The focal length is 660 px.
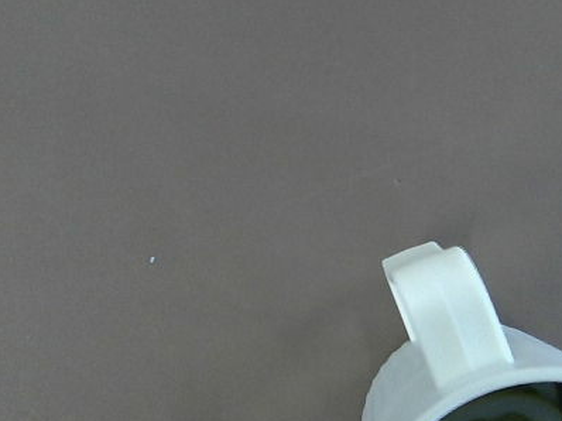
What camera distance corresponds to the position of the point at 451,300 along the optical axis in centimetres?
17.4

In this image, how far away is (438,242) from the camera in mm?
233

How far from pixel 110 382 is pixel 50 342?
2.6 centimetres

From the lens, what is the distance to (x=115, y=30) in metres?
0.24

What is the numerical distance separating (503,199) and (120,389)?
153mm

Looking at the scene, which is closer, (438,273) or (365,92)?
(438,273)

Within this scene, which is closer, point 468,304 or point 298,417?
point 468,304

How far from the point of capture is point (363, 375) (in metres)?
0.23

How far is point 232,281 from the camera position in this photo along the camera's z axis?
236 mm

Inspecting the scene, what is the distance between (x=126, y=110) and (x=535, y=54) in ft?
0.49

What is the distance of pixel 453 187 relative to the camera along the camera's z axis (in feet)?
0.77

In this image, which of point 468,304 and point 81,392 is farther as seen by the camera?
point 81,392

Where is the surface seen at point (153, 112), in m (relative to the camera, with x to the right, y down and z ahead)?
(-0.046, -0.035, 0.240)

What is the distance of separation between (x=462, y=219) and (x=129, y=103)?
127 millimetres

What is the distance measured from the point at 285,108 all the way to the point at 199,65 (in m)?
0.03

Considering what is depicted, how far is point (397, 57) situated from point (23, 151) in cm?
13.9

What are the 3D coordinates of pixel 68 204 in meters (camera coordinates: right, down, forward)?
(-0.076, -0.002, 0.240)

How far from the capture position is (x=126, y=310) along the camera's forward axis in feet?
0.78

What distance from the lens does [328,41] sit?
0.24 meters

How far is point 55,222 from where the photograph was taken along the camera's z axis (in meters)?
0.24

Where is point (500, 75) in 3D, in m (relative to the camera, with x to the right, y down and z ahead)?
(0.079, -0.048, 0.234)
